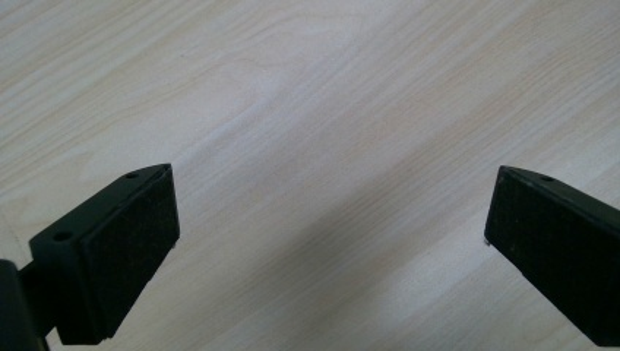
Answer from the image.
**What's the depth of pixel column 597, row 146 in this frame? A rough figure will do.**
about 6in

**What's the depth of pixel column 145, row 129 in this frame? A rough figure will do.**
about 6in

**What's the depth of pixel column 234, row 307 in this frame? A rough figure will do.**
about 6in

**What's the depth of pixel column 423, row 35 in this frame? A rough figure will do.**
about 6in

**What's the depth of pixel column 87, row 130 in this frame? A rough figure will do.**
about 6in

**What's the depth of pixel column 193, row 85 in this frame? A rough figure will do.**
about 6in

